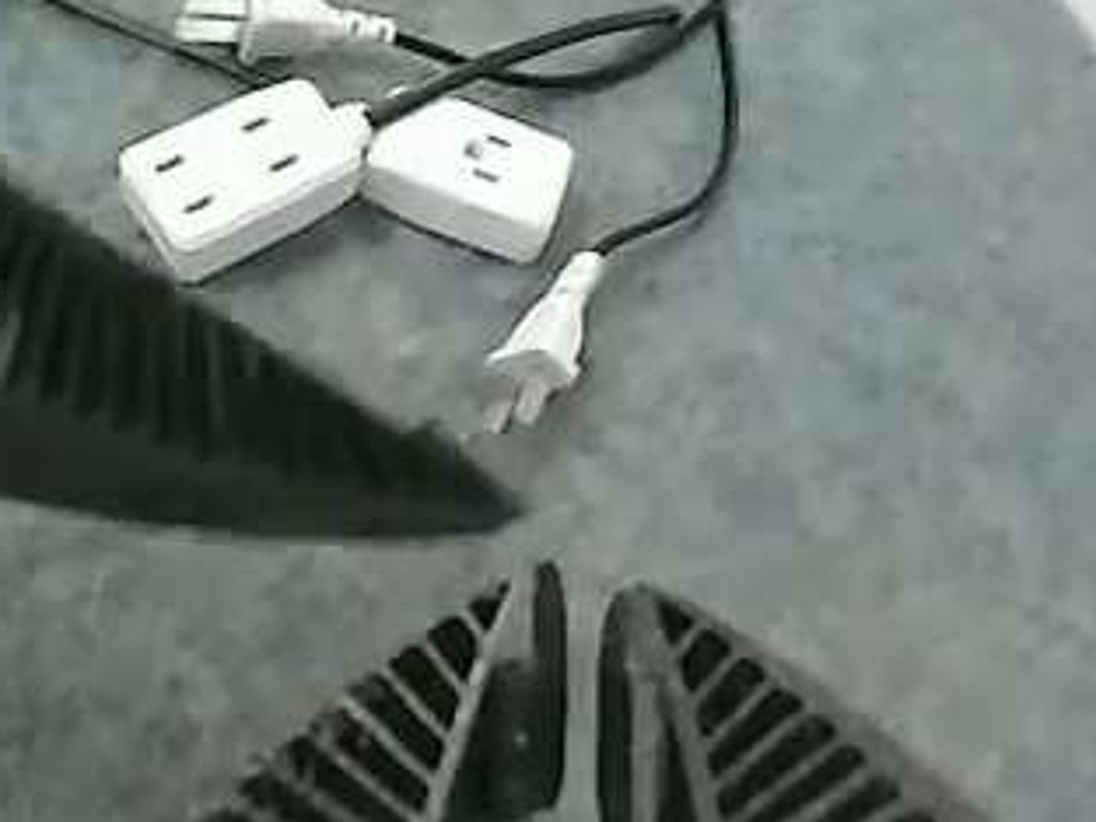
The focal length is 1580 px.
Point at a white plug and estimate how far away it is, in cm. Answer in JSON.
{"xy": [225, 183], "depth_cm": 35.0}
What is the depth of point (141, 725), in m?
0.308
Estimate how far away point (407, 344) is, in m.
0.372
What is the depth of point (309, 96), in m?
0.371
